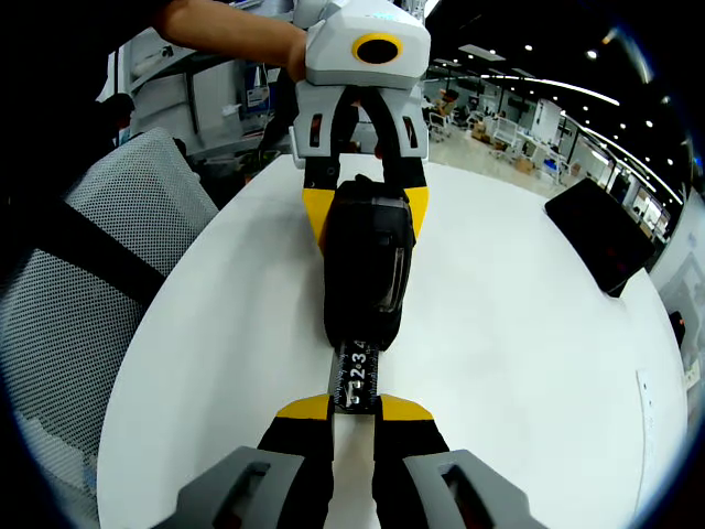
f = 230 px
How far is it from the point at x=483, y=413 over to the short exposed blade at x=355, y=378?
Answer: 0.091 metres.
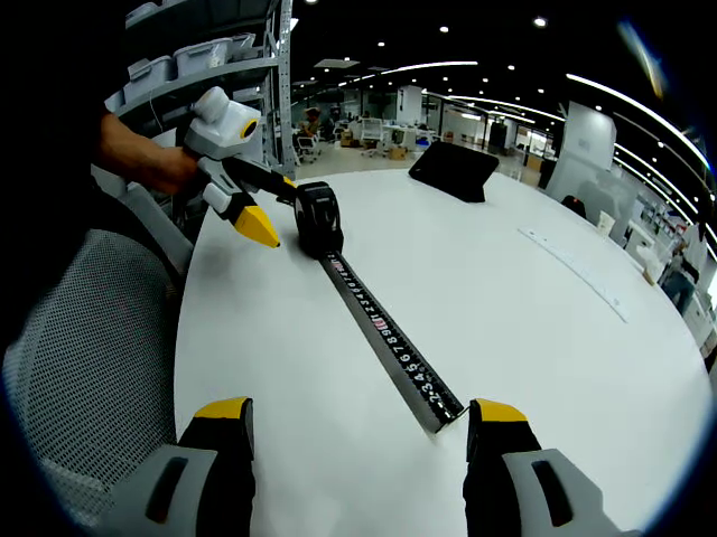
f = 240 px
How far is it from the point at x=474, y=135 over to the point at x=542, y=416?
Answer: 6.052 metres.
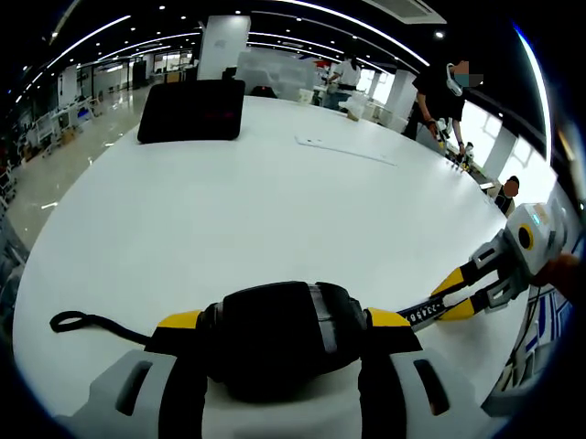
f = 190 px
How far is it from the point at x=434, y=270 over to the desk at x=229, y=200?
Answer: 0.302 metres.
